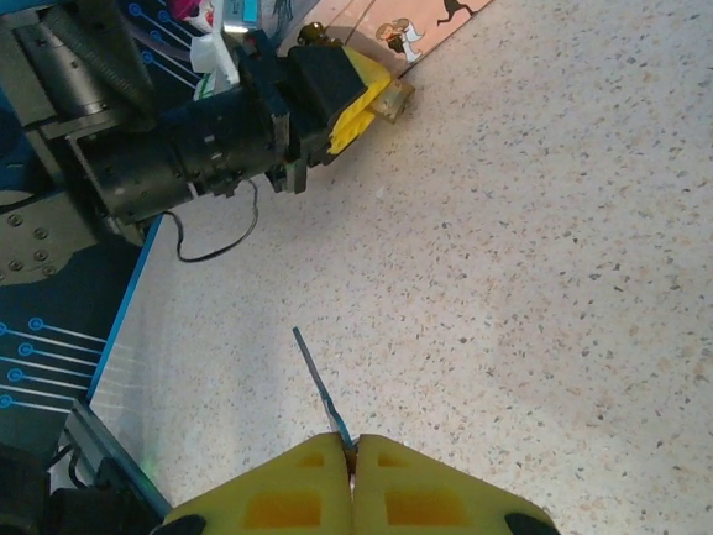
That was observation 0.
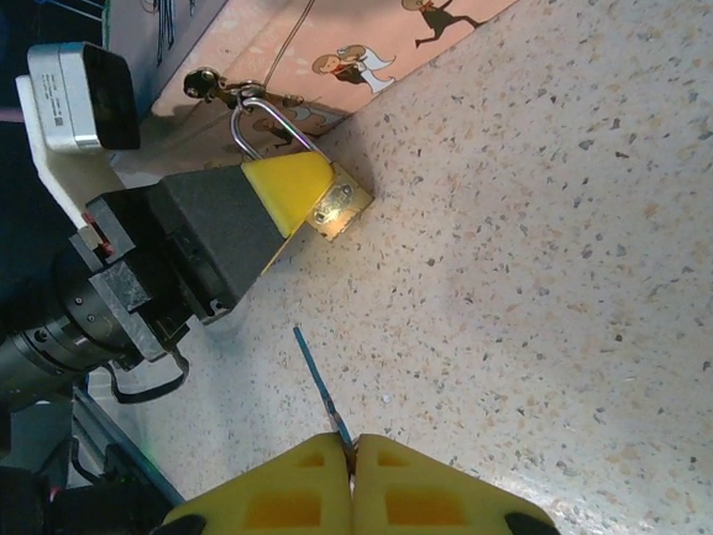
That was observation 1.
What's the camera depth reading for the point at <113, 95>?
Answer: 21.1 centimeters.
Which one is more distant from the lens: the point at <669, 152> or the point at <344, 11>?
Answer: The point at <344, 11>.
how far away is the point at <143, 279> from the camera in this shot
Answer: 18.5 centimeters.
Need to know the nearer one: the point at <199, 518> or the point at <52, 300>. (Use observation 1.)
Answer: The point at <199, 518>.
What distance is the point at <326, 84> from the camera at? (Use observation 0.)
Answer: 30.2 centimeters.
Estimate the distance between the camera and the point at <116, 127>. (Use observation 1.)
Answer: 21.2 centimeters.
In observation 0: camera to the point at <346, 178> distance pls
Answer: 38.6 centimeters.
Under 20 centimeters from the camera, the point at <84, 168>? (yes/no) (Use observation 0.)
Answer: No.
